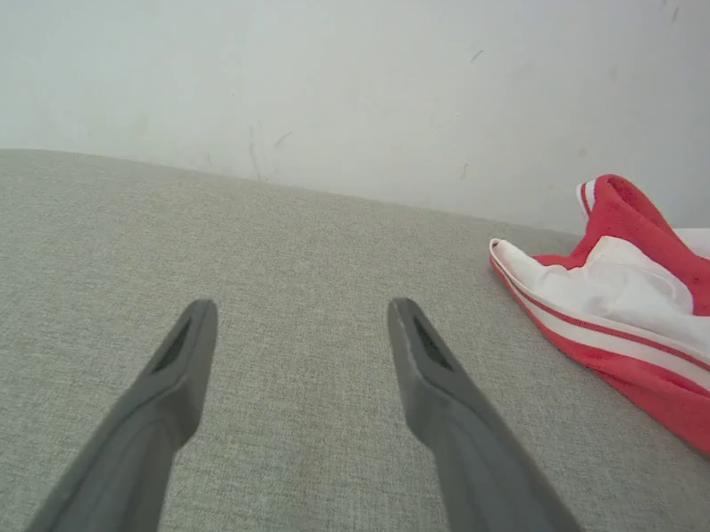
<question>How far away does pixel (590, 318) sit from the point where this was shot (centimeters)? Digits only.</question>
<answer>25.0</answer>
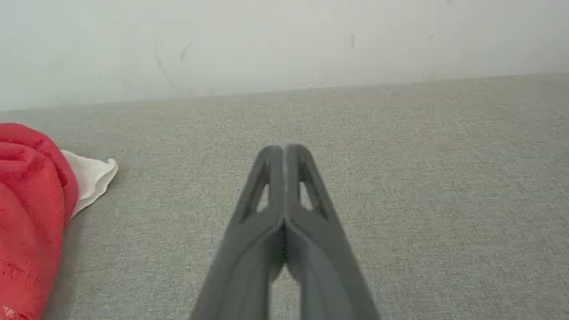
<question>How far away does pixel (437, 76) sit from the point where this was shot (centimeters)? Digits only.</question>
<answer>57.5</answer>
